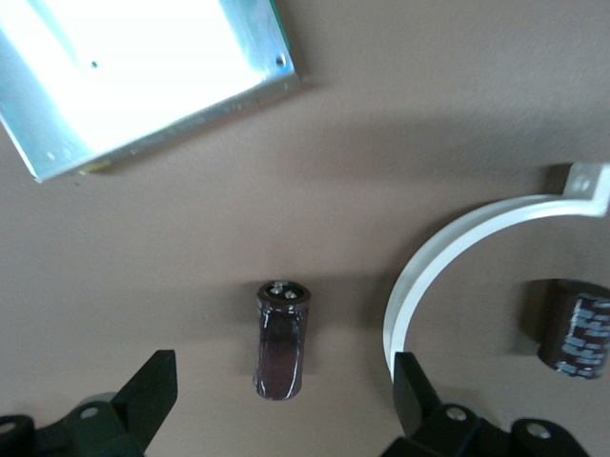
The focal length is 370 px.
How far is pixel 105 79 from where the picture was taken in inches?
6.09

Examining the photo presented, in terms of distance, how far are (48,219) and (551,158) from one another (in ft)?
0.93

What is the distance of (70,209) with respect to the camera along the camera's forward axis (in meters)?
0.21

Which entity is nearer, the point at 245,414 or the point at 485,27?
the point at 485,27

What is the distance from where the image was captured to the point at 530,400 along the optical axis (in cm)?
23.4

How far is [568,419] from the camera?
0.776 ft

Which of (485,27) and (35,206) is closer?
(485,27)

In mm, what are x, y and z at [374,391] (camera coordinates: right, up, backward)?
(42, -103, -237)

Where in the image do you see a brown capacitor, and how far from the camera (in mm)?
[282,340], 200 mm

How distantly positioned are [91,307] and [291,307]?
13.1 cm

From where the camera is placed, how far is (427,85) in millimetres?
187

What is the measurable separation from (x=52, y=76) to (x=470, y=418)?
20.0 cm

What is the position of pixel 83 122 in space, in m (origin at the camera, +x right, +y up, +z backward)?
(-0.098, 0.048, -0.160)

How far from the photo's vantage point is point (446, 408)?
107 mm

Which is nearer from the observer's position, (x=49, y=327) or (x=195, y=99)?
(x=195, y=99)

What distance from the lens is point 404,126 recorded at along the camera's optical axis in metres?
0.19

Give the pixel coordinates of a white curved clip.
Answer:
(458,252)

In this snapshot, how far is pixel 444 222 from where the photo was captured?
0.20 meters

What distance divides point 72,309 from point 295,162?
0.17 m
